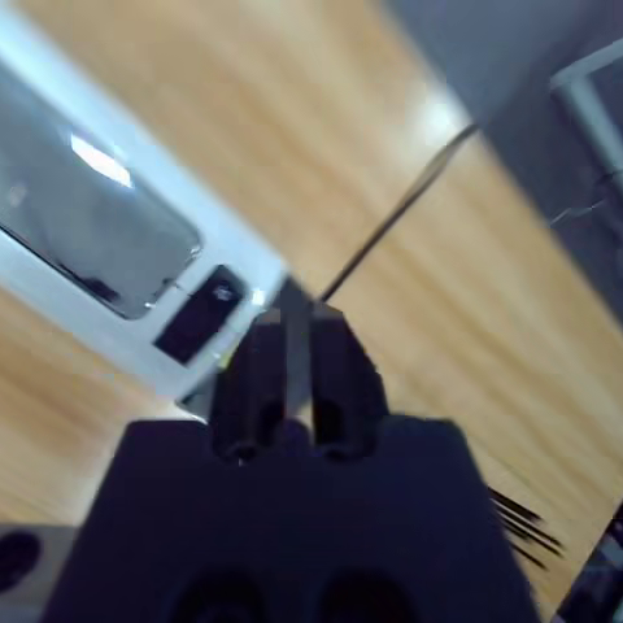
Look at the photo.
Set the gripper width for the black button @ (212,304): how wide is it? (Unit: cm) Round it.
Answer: 2 cm, roughly.
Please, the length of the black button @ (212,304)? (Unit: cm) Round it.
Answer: My estimate is 5 cm.
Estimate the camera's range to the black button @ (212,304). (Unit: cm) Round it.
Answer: About 17 cm.
